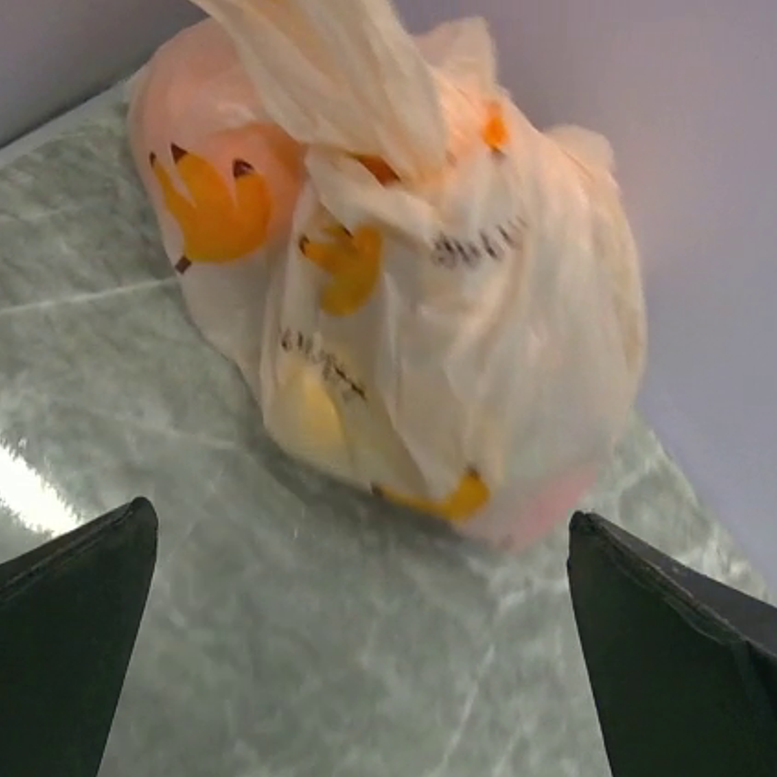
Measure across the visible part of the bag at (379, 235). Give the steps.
Real size ~ 22.8 cm
Opposite edges: (132, 128), (643, 351)
Apparent size = sqrt((643 - 132)**2 + (351 - 128)**2) = 558 px
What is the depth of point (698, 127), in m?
0.325
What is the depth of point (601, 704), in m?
0.127
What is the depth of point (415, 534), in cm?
37.5
